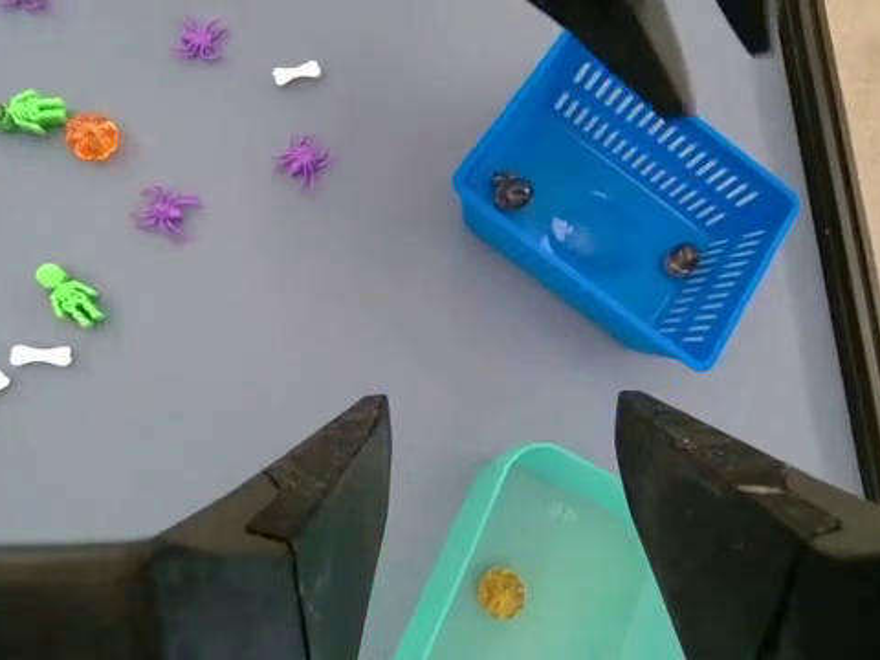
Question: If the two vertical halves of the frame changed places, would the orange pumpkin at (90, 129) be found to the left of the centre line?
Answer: No.

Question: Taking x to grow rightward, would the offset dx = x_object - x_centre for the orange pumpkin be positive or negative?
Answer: Negative.

